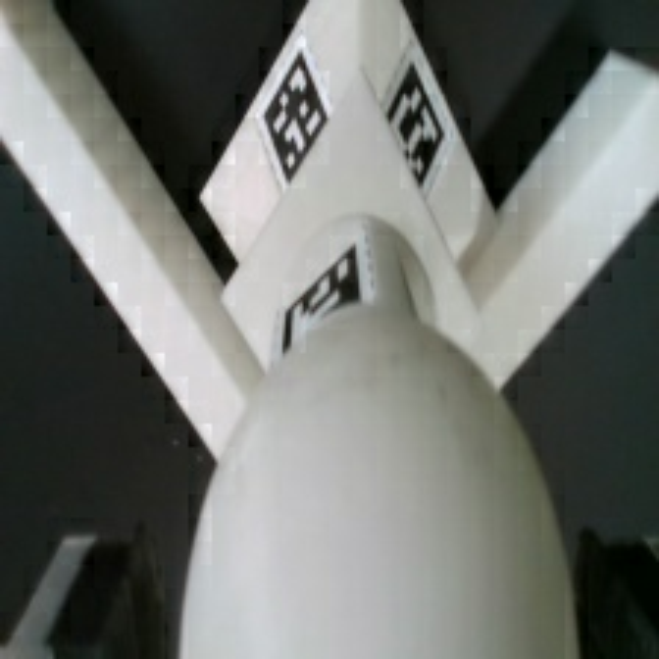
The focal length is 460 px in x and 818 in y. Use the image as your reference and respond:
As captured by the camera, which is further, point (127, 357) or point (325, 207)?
point (127, 357)

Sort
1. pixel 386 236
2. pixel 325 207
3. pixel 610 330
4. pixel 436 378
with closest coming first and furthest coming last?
pixel 436 378, pixel 386 236, pixel 325 207, pixel 610 330

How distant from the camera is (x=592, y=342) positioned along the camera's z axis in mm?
209

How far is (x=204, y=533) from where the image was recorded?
0.068m

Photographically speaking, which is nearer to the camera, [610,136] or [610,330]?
[610,136]

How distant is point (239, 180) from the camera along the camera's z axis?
0.179 meters

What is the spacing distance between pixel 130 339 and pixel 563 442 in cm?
20.4

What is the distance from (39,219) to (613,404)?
0.260 metres

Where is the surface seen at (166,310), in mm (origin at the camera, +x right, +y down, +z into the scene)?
(-63, -3, 175)

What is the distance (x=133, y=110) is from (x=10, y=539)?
0.153m

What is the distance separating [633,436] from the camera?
221 mm

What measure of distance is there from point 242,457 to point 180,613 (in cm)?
21.3

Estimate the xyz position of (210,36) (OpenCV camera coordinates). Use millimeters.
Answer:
(-48, -62, 179)

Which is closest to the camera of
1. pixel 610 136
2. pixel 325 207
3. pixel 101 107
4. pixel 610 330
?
pixel 325 207

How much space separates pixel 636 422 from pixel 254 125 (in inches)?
7.48

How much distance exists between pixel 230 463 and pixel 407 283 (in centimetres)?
5.7

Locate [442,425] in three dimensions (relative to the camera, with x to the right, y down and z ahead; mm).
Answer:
(14, 7, 59)

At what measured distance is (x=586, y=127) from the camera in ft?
0.559

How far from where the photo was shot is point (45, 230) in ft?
0.659

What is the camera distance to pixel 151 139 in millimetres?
189

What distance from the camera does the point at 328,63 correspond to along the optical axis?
16.5cm

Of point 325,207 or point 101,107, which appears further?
point 101,107

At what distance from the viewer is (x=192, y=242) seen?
7.70 inches
